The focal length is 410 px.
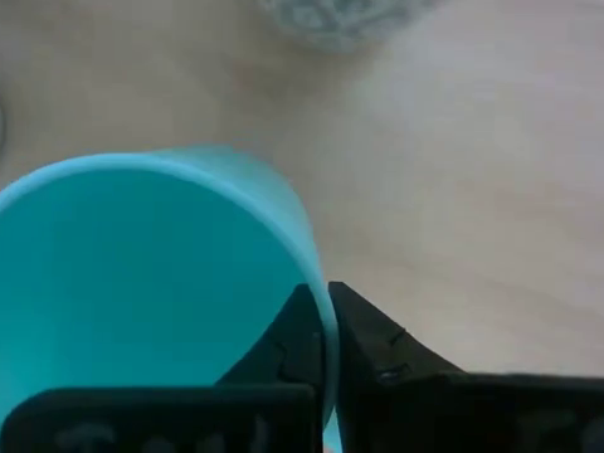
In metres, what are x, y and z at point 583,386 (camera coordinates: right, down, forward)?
(0.024, 0.014, 0.036)

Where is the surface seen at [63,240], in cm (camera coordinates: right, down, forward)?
(-7.0, 0.4, 11.5)

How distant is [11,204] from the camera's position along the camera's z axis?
3.41 inches

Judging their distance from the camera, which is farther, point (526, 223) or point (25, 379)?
point (526, 223)

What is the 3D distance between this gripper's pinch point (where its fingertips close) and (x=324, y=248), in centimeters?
8.8

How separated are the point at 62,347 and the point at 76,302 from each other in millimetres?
14

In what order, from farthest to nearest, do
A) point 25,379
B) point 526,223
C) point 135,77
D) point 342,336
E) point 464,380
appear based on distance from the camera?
point 526,223, point 135,77, point 25,379, point 342,336, point 464,380

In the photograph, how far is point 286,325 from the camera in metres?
0.078

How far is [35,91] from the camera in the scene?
178 millimetres

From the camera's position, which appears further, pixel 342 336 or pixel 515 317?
pixel 515 317

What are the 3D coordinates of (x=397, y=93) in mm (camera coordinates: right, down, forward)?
(43, -60, 188)

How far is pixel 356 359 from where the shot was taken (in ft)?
0.226

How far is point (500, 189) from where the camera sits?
198 millimetres

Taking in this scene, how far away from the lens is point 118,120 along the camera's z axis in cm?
18.2

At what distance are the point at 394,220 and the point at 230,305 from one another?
90mm

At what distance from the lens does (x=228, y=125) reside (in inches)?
7.30

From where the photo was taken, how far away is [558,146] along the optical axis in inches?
7.73

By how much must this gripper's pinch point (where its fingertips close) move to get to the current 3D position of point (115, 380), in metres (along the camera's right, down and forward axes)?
(-0.061, 0.029, 0.013)

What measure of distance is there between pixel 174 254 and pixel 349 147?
94 mm

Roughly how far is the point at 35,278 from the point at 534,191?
0.207m

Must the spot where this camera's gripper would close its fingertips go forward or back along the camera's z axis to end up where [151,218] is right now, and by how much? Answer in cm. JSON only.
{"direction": "forward", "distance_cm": 2.9}

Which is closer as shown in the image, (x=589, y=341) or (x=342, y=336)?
(x=342, y=336)

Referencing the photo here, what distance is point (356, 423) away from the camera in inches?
2.75

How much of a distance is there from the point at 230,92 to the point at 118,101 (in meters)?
0.051

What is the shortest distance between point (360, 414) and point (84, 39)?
0.627ft

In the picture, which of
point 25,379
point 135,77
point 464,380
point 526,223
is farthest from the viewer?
point 526,223

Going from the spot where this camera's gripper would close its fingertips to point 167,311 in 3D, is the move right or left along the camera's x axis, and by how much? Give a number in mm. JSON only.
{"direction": "left", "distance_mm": 52}
